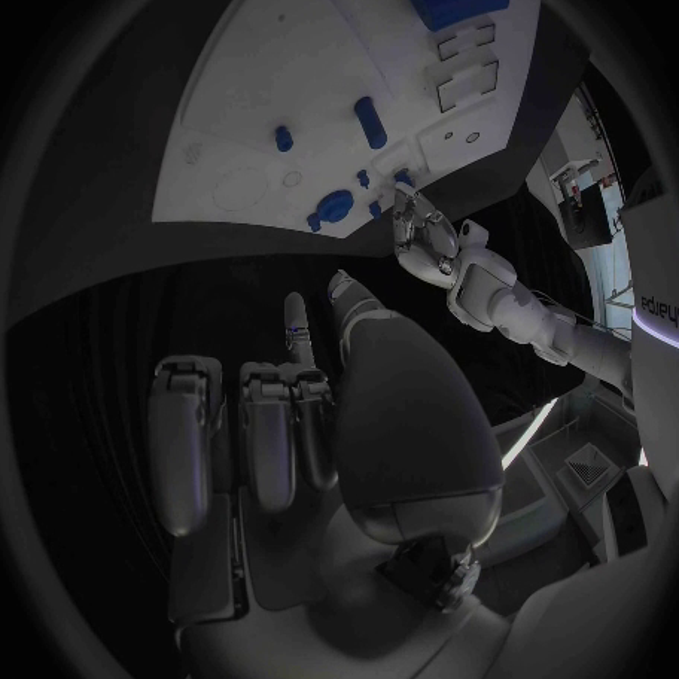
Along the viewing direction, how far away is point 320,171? 21.5 centimeters.
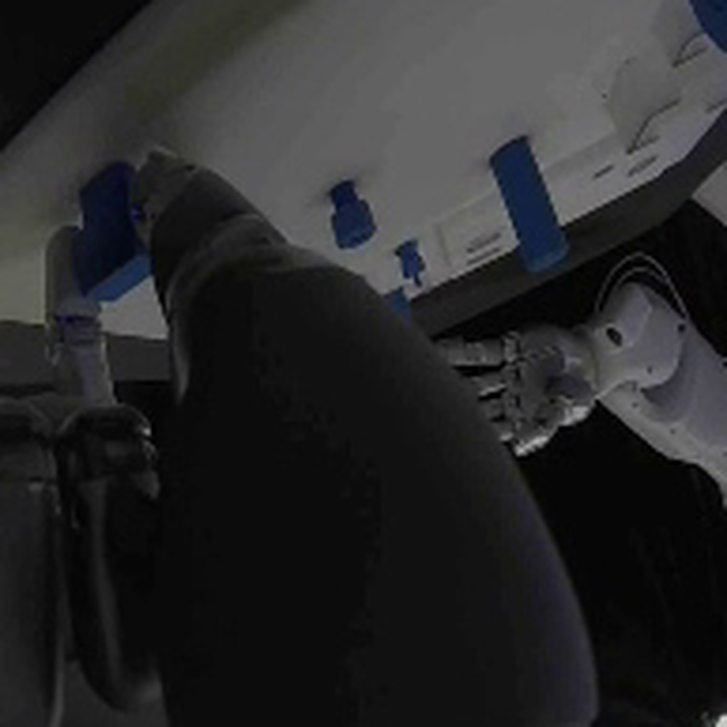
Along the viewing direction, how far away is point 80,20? 8.3 centimeters.
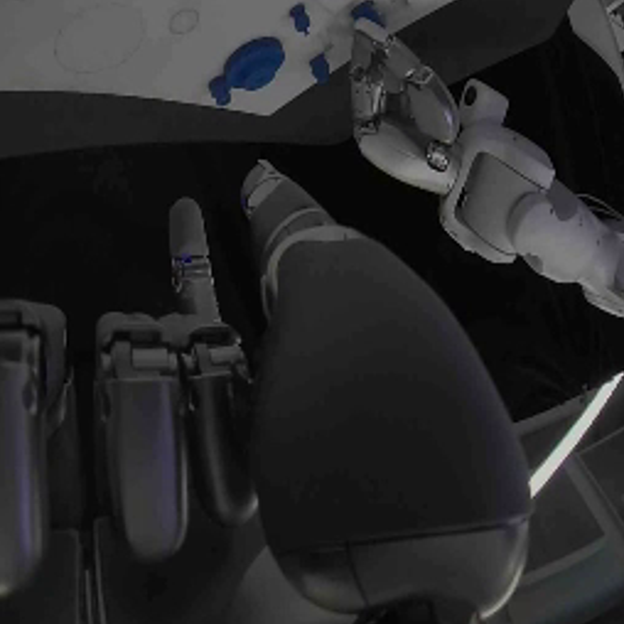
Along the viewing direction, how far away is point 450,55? 49.0 centimeters.
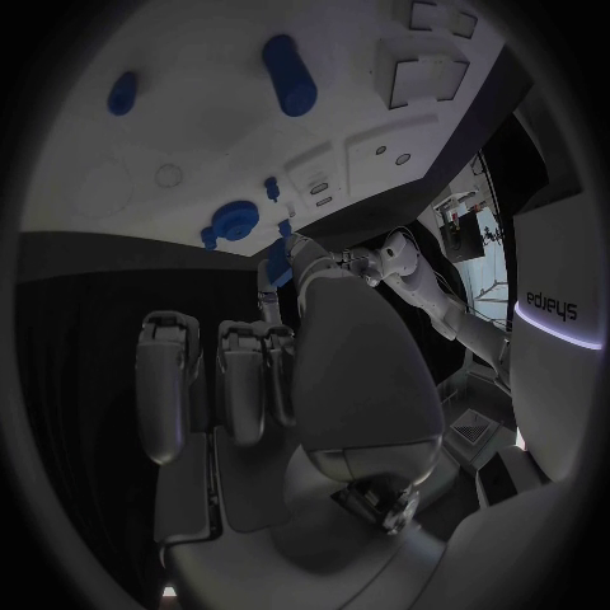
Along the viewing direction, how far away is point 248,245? 31.7 centimeters.
